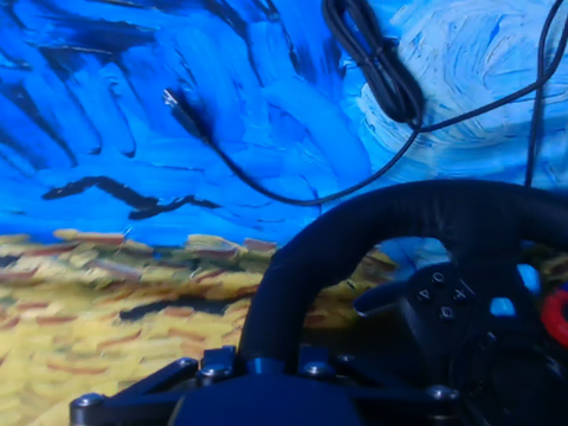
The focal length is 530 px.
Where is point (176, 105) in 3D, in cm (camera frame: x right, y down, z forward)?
(-7.3, -7.3, 36.2)

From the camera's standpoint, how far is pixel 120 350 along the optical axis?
1.265ft

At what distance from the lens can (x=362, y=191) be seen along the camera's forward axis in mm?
382

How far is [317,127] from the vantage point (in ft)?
1.222

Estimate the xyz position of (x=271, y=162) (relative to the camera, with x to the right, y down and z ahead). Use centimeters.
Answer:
(-0.9, -3.5, 37.3)

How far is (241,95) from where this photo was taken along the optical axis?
36.6 cm

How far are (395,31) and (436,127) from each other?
0.259ft

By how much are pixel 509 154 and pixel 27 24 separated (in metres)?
0.340

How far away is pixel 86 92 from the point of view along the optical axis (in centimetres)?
35.8

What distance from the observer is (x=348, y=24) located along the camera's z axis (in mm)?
363

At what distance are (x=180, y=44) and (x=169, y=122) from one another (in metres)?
0.052

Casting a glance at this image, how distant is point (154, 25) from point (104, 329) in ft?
0.703

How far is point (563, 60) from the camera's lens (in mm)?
378

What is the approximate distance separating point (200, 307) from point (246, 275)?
42 mm

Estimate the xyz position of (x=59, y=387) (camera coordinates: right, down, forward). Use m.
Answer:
(-0.162, 0.126, 0.386)

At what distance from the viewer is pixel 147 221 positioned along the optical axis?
0.373m

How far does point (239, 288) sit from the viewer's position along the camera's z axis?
375 mm

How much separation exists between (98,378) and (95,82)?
0.687 feet
